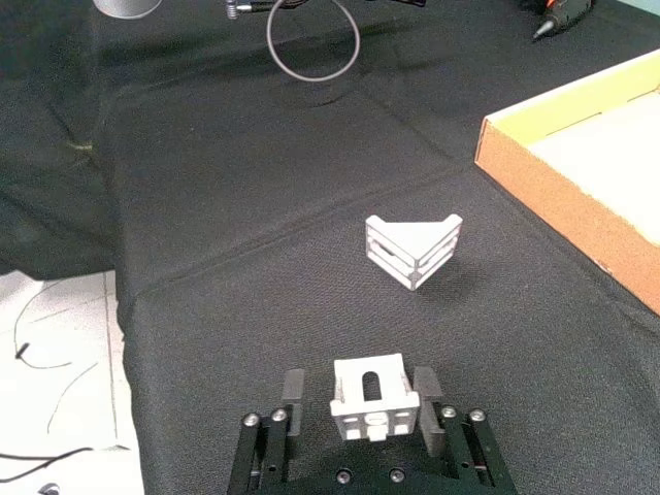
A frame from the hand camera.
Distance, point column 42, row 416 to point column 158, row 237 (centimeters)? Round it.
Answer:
94 cm
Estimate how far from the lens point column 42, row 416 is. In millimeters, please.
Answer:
936 mm
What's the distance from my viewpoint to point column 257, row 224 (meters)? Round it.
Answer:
0.29 m
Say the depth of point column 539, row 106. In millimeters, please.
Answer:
296 mm
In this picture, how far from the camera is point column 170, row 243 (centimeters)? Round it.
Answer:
28 cm
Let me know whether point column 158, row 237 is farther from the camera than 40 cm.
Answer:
nope
